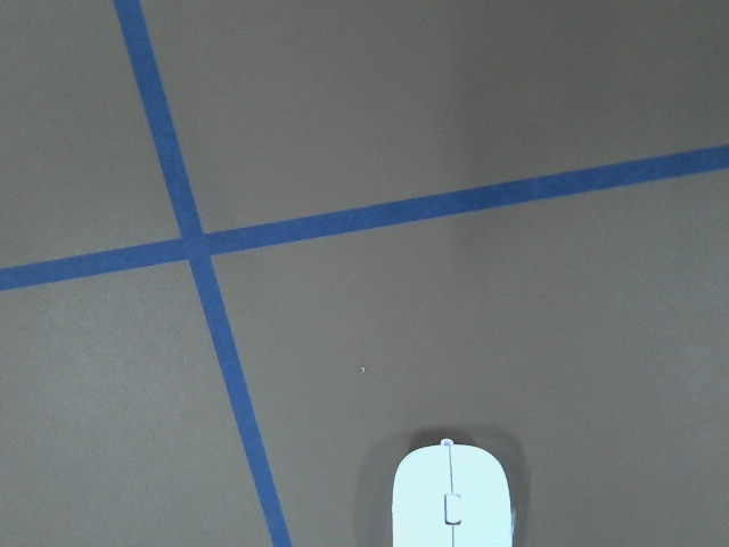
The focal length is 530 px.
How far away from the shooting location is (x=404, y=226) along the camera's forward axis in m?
0.234

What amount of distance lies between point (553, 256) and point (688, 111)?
0.080 m

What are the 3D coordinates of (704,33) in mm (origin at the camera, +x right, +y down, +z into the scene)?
(135, -96, 208)

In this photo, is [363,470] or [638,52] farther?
[363,470]

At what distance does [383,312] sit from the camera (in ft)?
0.815

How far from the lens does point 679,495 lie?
0.917ft

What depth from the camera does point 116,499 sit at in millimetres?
280

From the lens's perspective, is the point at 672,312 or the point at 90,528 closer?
the point at 672,312

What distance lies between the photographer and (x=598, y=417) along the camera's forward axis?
265 millimetres

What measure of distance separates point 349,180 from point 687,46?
0.478 feet

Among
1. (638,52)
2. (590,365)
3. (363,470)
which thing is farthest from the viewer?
(363,470)

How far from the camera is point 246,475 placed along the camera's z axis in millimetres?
276

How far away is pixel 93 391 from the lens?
26.1 cm

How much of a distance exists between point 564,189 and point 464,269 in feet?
0.180

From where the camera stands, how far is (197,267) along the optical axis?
240 mm

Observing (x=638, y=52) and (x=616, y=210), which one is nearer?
(x=638, y=52)

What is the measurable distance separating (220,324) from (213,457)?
7.5 centimetres

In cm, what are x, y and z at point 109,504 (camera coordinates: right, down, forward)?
(-13.6, 12.2, 28.1)

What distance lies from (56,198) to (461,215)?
17.7 cm

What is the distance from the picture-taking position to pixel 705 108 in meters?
0.217

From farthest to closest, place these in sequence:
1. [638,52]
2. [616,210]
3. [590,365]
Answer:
1. [590,365]
2. [616,210]
3. [638,52]

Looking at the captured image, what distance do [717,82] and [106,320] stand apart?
0.936 ft

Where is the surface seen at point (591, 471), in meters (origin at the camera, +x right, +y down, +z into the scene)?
(0.118, 0.102, 0.275)
